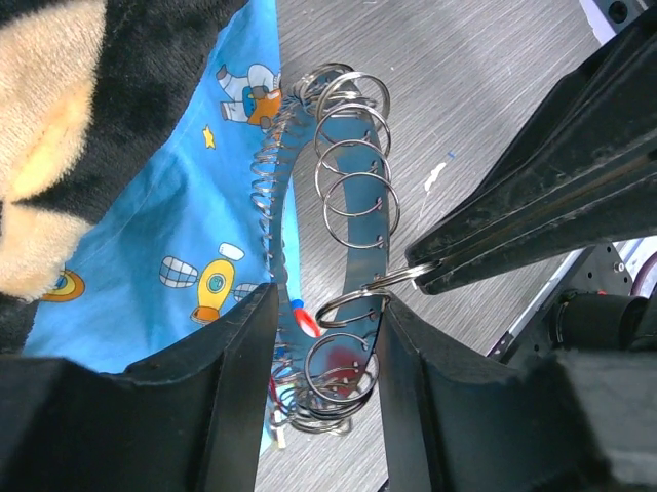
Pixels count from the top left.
depth from camera for the spot at (530,274)
a: 37.1 cm b: 19.2 cm
a
Of the two, the spot at (401,206) and the spot at (232,354), which is closest to the camera?
a: the spot at (401,206) b: the spot at (232,354)
b
How far away does the spot at (86,208) sit from the point where this was shot?
a: 14.2 cm b: 28.3 cm
a
Distance, the spot at (232,354) to the spot at (399,138)?
a: 17.0 cm b: 6.7 cm c: 10.7 cm d: 27.2 cm
d
depth from camera for the spot at (399,138)
a: 32.0 cm b: 49.0 cm
a
Which of the spot at (364,19) and the spot at (591,189) is at the greater distance from the camera?
a: the spot at (591,189) b: the spot at (364,19)
b
How much is the distance from the spot at (530,274) to the spot at (86,208)?
a: 77.9 cm b: 16.5 cm c: 35.9 cm
c
